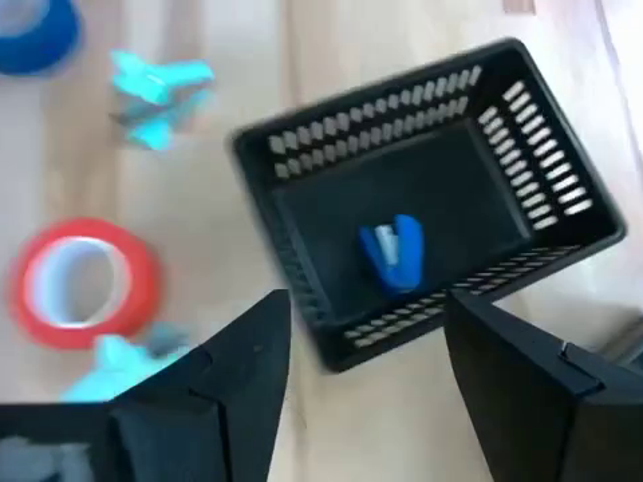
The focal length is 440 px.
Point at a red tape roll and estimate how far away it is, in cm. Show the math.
Position in the image: (78, 236)
Edges: (84, 218), (84, 348)
Size in pixels = 348 - 218 = 130 px
Real size ≈ 6.0 cm
Depth = focal length × real size / size in pixels = 440 × 6.0 / 130 = 20.3 cm
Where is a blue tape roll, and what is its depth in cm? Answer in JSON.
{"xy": [24, 54], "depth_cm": 23.5}
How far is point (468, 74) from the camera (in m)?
0.22
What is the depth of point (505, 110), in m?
0.24
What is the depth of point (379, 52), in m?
0.27
